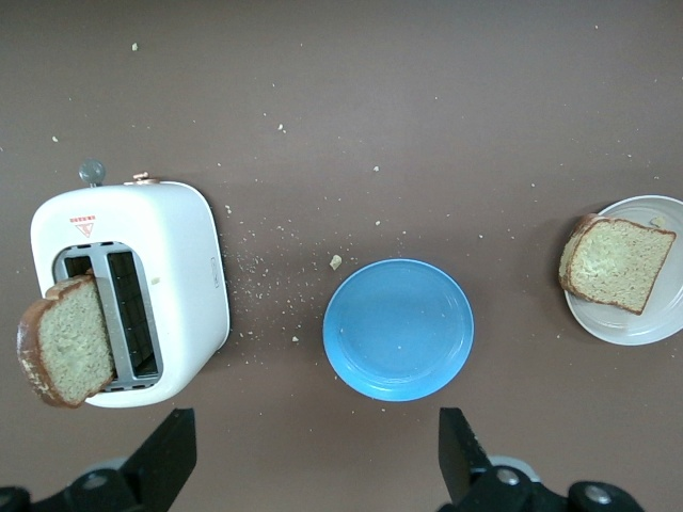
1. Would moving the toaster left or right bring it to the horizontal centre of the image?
Right
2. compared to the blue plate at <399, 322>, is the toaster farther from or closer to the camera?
Closer
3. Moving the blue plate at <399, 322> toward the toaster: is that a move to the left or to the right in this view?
Left
